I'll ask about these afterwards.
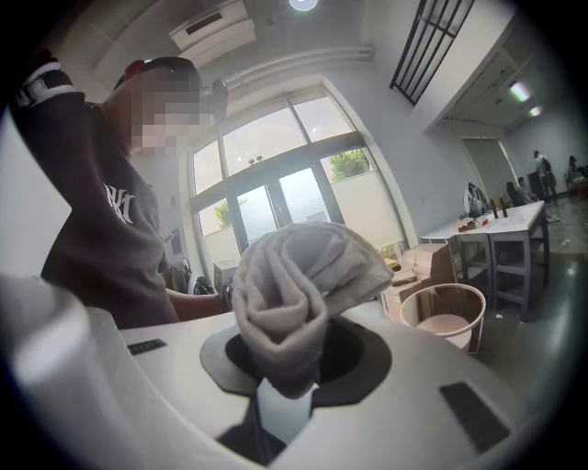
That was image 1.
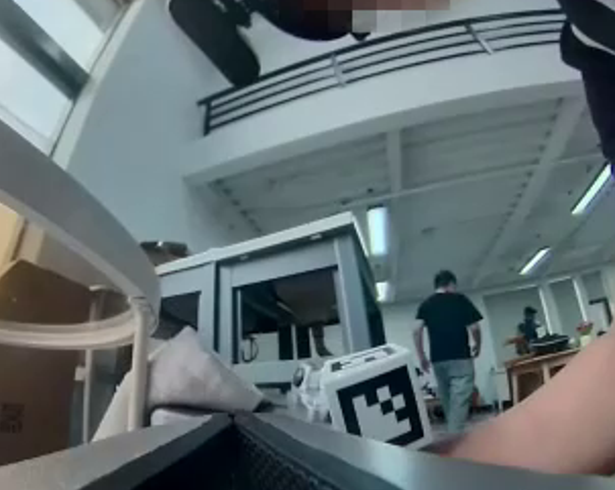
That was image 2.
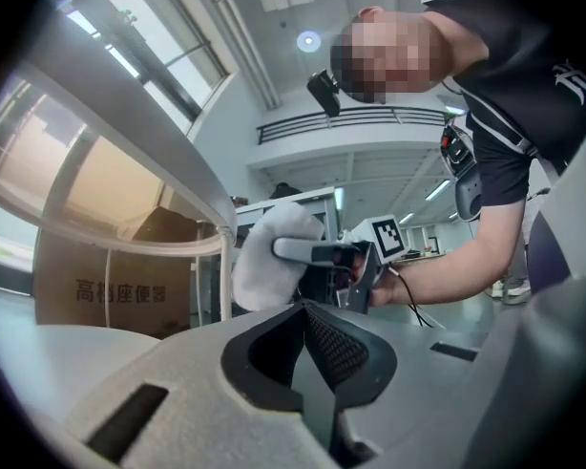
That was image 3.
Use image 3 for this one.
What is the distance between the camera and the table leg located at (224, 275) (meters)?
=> 0.16
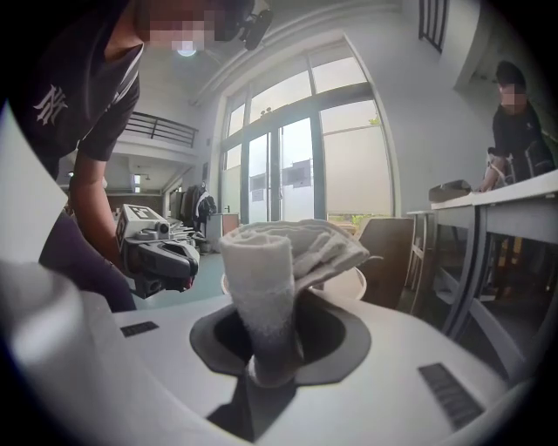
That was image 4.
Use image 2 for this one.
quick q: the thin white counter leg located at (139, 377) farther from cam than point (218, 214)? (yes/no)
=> no
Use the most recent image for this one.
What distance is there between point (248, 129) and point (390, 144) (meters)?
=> 2.72
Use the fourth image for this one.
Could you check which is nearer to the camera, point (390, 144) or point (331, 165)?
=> point (390, 144)
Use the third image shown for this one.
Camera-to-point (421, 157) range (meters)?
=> 2.34
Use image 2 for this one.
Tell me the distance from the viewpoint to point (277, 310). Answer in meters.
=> 1.14
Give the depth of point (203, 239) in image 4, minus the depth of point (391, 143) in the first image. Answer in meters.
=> 0.76
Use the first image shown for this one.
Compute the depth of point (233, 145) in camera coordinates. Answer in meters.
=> 2.45
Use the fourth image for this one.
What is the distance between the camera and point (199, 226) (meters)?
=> 2.64
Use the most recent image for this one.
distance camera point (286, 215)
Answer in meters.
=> 2.22
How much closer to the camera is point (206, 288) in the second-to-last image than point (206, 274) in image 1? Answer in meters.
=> 1.03
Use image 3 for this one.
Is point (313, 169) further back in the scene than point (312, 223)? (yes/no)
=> yes
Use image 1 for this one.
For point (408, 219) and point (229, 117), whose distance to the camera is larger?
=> point (229, 117)
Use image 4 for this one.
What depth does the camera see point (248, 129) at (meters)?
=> 2.53
